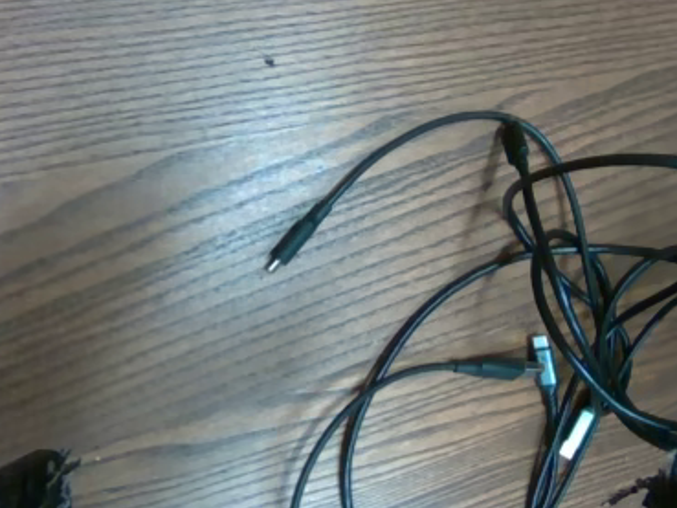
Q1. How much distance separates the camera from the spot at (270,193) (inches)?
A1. roughly 11.0 inches

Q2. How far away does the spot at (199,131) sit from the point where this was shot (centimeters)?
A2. roughly 27.0 centimeters

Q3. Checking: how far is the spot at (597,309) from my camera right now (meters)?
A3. roughly 0.323 meters

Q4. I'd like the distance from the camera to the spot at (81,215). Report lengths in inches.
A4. roughly 10.2 inches

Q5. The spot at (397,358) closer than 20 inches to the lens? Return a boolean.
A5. true

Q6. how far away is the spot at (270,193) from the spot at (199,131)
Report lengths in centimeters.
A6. roughly 4.1 centimeters

